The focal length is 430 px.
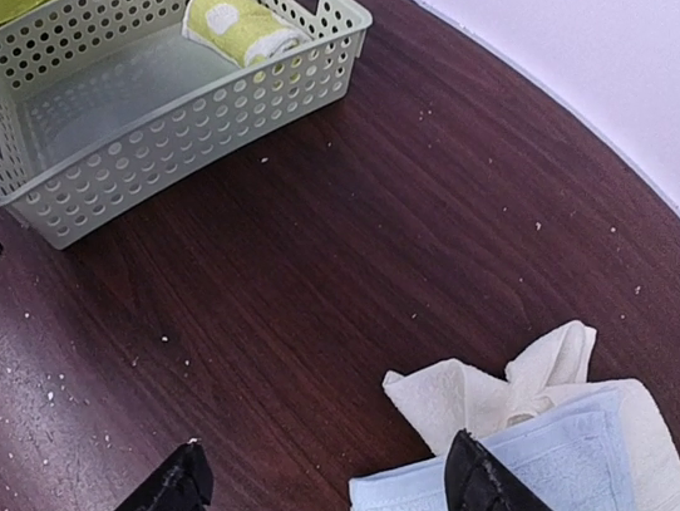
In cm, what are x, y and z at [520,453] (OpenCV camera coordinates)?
(9.7, 10.6, 19.7)

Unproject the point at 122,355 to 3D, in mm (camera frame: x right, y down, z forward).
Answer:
(-138, 65, 242)

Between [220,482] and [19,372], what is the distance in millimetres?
156

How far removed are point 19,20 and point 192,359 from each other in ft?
1.065

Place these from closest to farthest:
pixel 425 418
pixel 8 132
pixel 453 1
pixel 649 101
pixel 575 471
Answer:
pixel 575 471 → pixel 425 418 → pixel 8 132 → pixel 649 101 → pixel 453 1

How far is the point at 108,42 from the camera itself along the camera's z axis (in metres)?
0.336

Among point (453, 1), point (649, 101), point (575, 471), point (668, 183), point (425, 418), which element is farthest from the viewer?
point (453, 1)

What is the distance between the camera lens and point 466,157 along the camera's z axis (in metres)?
0.341

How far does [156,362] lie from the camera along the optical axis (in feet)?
0.800

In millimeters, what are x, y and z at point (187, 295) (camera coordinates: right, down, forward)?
(-99, 27, 265)

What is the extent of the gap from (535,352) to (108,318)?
0.912 feet

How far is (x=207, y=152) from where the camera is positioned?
0.292 meters

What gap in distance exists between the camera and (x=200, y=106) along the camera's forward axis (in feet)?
0.810

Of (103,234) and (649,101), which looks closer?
(103,234)

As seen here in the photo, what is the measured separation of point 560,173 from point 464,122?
100 millimetres

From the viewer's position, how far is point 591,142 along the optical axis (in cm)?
37.5

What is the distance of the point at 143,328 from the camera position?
0.826 feet

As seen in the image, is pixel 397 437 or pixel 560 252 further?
pixel 560 252

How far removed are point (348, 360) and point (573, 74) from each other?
38.3 centimetres

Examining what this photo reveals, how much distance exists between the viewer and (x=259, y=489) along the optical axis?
0.221 m

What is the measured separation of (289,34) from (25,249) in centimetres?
26.4

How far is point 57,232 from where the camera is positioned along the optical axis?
242 millimetres

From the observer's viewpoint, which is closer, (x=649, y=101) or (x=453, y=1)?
(x=649, y=101)
